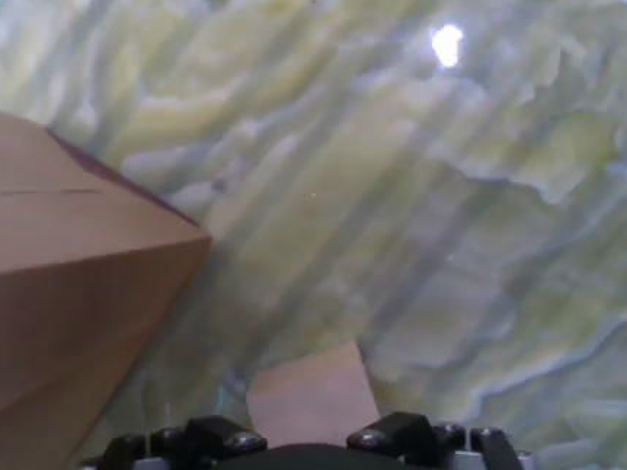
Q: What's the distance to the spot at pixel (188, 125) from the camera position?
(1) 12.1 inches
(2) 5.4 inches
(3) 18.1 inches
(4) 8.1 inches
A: (1)
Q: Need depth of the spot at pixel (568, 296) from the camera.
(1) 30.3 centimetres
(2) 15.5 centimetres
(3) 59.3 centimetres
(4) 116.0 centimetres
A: (1)
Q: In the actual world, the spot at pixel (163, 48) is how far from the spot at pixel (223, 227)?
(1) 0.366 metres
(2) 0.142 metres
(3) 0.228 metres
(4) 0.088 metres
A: (4)
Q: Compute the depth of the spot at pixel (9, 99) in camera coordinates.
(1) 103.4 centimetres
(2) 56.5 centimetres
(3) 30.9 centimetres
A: (3)
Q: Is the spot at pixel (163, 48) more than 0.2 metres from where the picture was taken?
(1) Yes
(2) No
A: (1)
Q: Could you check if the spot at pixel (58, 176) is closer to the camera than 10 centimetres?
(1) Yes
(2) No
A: (2)
